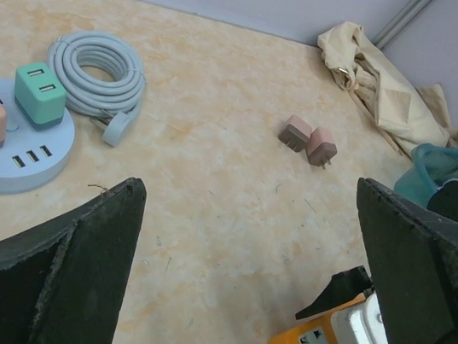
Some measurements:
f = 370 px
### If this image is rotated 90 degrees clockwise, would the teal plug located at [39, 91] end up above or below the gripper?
above

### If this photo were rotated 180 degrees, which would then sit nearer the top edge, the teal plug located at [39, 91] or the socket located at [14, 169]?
the socket

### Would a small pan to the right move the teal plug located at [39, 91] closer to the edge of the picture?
yes

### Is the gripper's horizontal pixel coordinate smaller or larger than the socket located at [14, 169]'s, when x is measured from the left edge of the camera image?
larger

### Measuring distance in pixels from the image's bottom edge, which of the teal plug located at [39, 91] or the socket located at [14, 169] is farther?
the teal plug

